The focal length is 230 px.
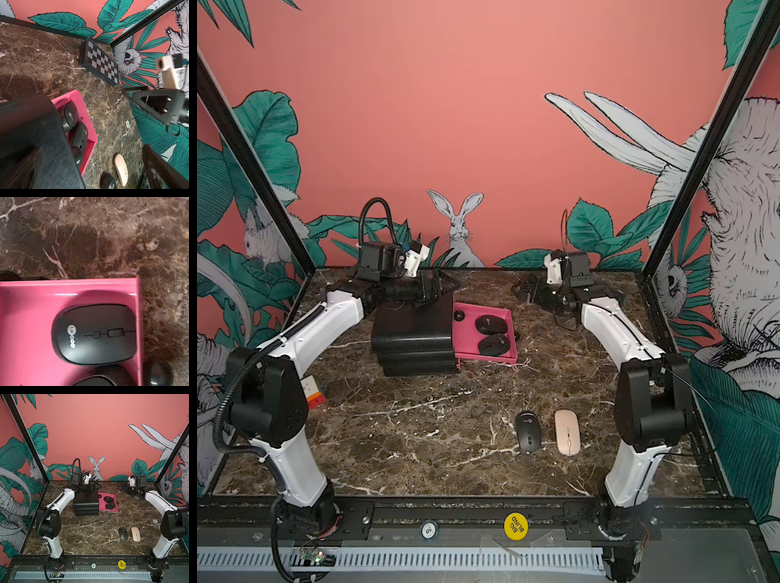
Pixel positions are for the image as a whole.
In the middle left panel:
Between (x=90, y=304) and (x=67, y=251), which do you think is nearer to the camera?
(x=90, y=304)

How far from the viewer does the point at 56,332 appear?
257 millimetres

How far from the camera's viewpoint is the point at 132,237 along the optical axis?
0.30 metres

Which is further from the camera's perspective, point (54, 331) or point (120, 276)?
point (120, 276)

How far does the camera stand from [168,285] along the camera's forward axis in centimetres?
26.8

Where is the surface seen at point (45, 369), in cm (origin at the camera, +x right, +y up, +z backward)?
(-5.8, -8.3, -28.9)

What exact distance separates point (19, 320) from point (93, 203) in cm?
18.6

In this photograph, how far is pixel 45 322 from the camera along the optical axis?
290 mm

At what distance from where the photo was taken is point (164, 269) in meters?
0.27

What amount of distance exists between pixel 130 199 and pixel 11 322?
0.705 feet

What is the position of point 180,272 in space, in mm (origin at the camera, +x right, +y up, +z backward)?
(95, 21, -261)

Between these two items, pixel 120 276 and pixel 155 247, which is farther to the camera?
pixel 120 276

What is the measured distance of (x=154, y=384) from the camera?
0.750 feet

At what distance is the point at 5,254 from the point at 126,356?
31.8 cm

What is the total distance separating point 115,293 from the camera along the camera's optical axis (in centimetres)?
25.8

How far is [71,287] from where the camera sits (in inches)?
10.22
